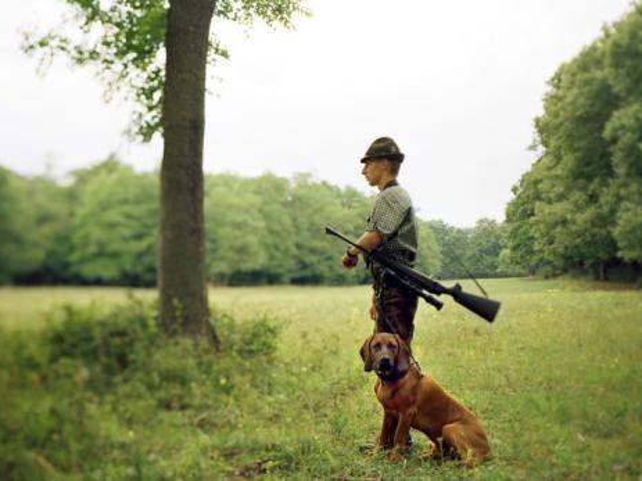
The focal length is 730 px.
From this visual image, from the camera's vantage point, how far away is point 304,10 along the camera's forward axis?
6956 millimetres

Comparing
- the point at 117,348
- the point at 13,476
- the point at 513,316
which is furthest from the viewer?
the point at 513,316

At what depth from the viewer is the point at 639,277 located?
16.6 feet

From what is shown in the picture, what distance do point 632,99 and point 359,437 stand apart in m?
3.54

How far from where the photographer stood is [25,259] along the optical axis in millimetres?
4290

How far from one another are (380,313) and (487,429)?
1.49m

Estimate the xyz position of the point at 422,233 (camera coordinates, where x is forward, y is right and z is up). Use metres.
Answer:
(6.02, 0.84, 0.06)

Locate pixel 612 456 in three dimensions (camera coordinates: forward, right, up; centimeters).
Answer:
(524, 213, -158)

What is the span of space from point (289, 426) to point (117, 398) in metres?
1.67

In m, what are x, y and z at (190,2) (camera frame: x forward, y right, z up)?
(6.34, -1.13, 2.07)

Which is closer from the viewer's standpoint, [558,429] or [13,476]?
[13,476]

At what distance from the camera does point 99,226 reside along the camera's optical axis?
4.76m

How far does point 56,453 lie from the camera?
4.70 m

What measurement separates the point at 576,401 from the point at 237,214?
10.5ft

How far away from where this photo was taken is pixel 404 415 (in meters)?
5.55

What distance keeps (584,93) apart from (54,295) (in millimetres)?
4076

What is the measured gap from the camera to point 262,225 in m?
5.90

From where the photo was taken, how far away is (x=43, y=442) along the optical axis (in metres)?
4.65

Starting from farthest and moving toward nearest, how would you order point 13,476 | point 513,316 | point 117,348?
point 513,316, point 117,348, point 13,476

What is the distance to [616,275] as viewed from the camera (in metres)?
5.20

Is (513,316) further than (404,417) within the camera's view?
Yes

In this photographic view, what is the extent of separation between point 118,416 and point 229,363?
5.02 ft

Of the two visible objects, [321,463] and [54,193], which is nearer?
[54,193]
